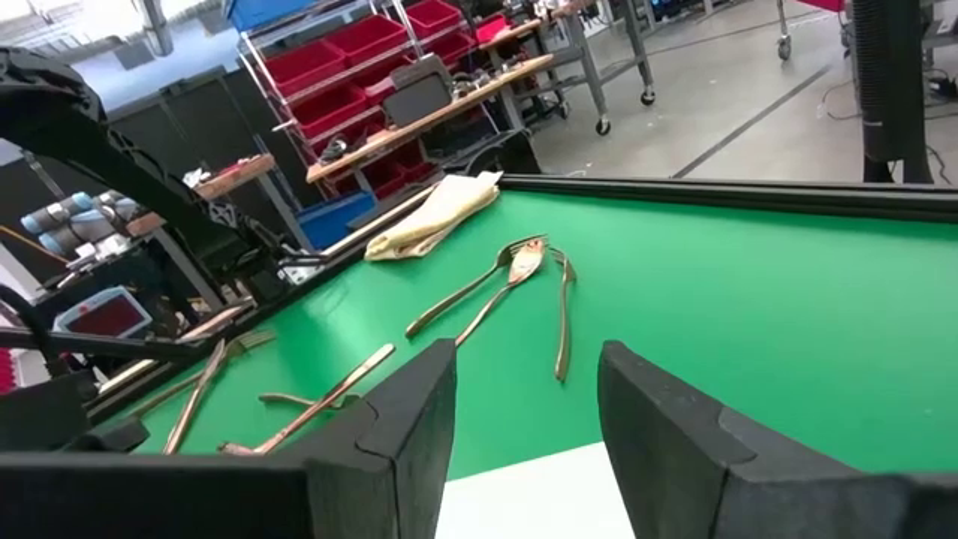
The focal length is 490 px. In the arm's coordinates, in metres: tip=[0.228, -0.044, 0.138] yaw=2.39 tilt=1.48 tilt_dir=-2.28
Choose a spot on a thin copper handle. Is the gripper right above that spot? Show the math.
Thin copper handle: at (500, 294)
Where the gripper would land: below the picture
Error right in the picture ≈ -0.064 m
Error up in the picture ≈ 0.319 m
Picture right, in the arm's axes = (cos(yaw), sin(yaw)) = (cos(2.39), sin(2.39)) = (-0.731, 0.683)
Picture up, in the arm's axes = (-sin(yaw), cos(yaw)) = (-0.683, -0.731)
Move = error right × picture right + error up × picture up = -0.064 × (-0.731, 0.683) + 0.319 × (-0.683, -0.731) = (-0.171, -0.277) m
New position = tip + move = (0.228, -0.044) + (-0.171, -0.277) = (0.057, -0.321) m
Distance to move = √((-0.171)² + (-0.277)²) = 0.326 m
Lined up (within 0.02 m)? 0.326 ≥ 0.02, so no
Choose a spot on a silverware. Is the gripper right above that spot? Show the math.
Silverware: at (503, 259)
Where the gripper would land: below the picture
Error right in the picture ≈ -0.056 m
Error up in the picture ≈ 0.378 m
Picture right, in the arm's axes = (cos(yaw), sin(yaw)) = (cos(2.39), sin(2.39)) = (-0.731, 0.683)
Picture up, in the arm's axes = (-sin(yaw), cos(yaw)) = (-0.683, -0.731)
Move = error right × picture right + error up × picture up = -0.056 × (-0.731, 0.683) + 0.378 × (-0.683, -0.731) = (-0.217, -0.315) m
New position = tip + move = (0.228, -0.044) + (-0.217, -0.315) = (0.011, -0.359) m
Distance to move = √((-0.217)² + (-0.315)²) = 0.383 m
Lined up (within 0.02 m)? 0.383 ≥ 0.02, so no
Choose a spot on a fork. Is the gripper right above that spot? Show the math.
Fork: at (560, 256)
Where the gripper would land: below the picture
Error right in the picture ≈ 0.001 m
Error up in the picture ≈ 0.337 m
Picture right, in the arm's axes = (cos(yaw), sin(yaw)) = (cos(2.39), sin(2.39)) = (-0.731, 0.683)
Picture up, in the arm's axes = (-sin(yaw), cos(yaw)) = (-0.683, -0.731)
Move = error right × picture right + error up × picture up = 0.001 × (-0.731, 0.683) + 0.337 × (-0.683, -0.731) = (-0.231, -0.246) m
New position = tip + move = (0.228, -0.044) + (-0.231, -0.246) = (-0.003, -0.290) m
Distance to move = √((-0.231)² + (-0.246)²) = 0.337 m
Lined up (within 0.02 m)? 0.337 ≥ 0.02, so no
